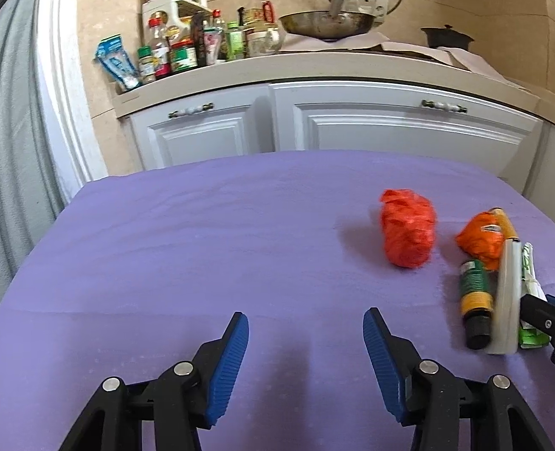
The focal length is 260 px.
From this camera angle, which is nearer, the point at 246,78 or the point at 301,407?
the point at 301,407

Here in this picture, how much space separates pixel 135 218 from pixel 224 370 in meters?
0.275

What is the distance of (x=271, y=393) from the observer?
0.120 metres

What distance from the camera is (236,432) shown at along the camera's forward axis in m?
0.102

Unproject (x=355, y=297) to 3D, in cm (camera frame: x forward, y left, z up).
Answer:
(16.8, -5.3, -4.9)

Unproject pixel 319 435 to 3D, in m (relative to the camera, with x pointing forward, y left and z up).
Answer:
(0.097, -0.018, -0.103)

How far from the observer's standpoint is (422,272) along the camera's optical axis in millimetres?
175

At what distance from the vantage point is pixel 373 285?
0.173m

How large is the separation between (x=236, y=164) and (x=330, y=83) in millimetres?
287

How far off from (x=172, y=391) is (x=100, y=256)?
0.804 ft

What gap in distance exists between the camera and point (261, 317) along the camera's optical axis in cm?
16.3

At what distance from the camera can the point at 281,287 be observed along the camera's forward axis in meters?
0.183

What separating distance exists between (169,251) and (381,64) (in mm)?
547

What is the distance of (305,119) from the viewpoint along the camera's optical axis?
532 millimetres

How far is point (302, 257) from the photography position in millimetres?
206

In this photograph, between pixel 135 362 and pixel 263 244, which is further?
pixel 263 244
